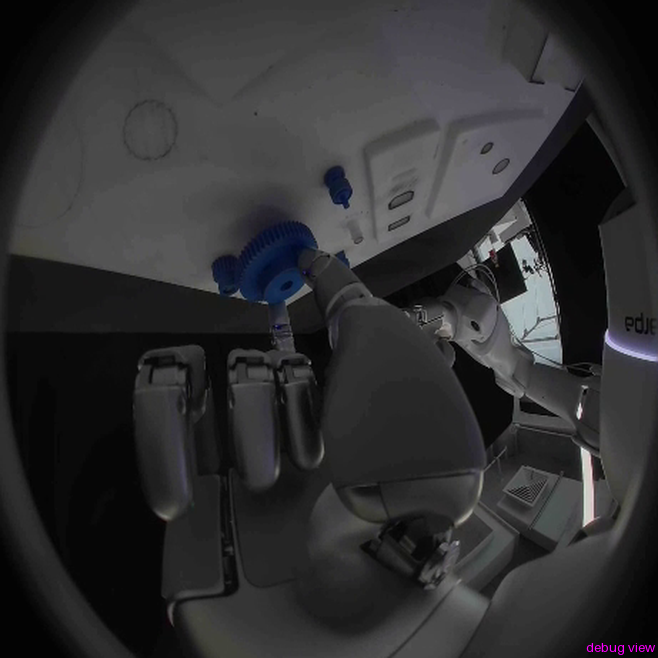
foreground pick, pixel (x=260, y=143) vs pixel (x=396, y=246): pixel (x=260, y=143)
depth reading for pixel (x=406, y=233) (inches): 8.7
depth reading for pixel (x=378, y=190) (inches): 5.0
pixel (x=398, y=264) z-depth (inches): 14.3
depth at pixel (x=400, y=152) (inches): 3.8
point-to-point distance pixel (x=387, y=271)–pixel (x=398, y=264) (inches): 1.0
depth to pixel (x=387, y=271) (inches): 14.8
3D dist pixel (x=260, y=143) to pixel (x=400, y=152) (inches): 3.3
